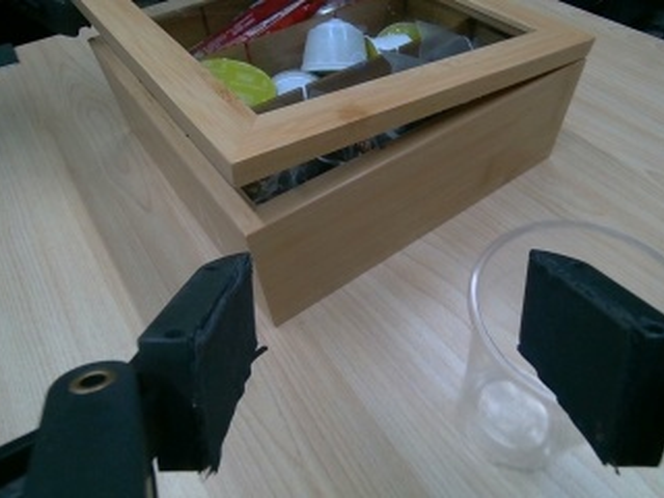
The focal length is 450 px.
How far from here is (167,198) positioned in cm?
31.1

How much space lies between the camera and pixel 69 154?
13.78 inches

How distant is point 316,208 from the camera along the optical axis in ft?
0.66

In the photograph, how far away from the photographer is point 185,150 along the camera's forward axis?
224mm

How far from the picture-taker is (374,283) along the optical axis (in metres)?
0.26

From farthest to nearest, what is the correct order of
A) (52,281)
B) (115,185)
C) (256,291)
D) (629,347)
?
(115,185) → (52,281) → (256,291) → (629,347)

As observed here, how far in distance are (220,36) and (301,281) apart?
21.1 cm

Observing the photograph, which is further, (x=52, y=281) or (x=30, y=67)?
(x=30, y=67)

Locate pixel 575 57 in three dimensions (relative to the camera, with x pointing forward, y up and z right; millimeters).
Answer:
(255, 112, 142)

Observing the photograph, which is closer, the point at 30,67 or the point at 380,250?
the point at 380,250

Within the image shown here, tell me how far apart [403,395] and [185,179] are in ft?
0.53

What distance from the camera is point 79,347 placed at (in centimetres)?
24.1

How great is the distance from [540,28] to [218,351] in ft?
0.92

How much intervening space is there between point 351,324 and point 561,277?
16.2cm

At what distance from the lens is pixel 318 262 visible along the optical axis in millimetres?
227

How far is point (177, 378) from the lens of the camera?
6.7cm

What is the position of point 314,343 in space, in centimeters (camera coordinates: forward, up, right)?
(23.4, -4.9, -0.9)

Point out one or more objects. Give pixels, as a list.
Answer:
- clear plastic cup [503, 405]
